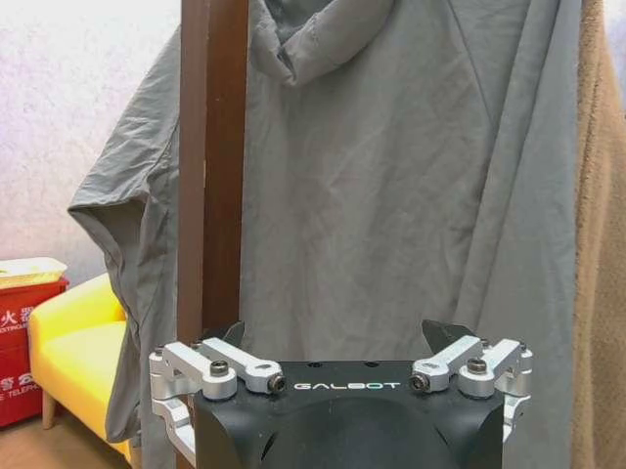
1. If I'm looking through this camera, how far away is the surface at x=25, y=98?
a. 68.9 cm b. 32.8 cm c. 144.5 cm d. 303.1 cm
c
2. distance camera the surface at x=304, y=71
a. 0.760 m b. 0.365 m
b
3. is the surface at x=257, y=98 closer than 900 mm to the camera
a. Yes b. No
a
